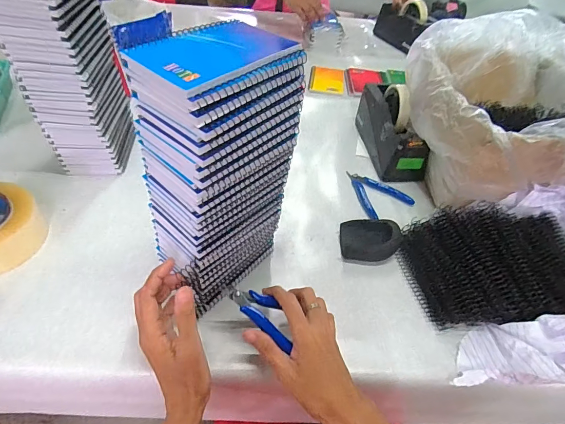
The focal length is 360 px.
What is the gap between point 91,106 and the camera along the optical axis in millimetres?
499

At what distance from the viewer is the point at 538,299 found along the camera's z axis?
0.432 meters

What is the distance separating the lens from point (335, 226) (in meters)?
0.548

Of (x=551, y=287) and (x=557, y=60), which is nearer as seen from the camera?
(x=551, y=287)

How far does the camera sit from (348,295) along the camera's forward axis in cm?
46.7

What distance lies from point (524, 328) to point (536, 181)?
0.700ft

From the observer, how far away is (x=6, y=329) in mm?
404

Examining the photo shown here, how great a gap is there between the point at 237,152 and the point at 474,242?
356 millimetres

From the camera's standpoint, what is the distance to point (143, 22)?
70.6 cm

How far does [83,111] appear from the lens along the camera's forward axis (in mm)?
500

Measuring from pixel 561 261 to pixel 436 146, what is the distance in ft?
0.743

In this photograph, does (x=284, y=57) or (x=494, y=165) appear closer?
(x=284, y=57)

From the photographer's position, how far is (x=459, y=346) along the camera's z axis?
427mm

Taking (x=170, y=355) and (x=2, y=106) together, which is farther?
(x=2, y=106)

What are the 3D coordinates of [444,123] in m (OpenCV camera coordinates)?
(0.232, -0.126, 0.509)

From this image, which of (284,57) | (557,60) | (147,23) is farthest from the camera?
(147,23)

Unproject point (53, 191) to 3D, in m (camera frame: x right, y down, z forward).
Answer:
(-0.354, -0.031, 0.548)

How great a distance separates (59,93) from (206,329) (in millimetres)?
372

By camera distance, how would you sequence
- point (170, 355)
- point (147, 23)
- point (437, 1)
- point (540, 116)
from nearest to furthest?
point (170, 355) → point (540, 116) → point (147, 23) → point (437, 1)

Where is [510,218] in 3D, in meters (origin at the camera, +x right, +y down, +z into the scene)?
(0.329, 0.009, 0.512)

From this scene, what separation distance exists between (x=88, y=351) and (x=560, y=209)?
659 mm

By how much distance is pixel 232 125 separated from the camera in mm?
284

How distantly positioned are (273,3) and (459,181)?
0.904 metres
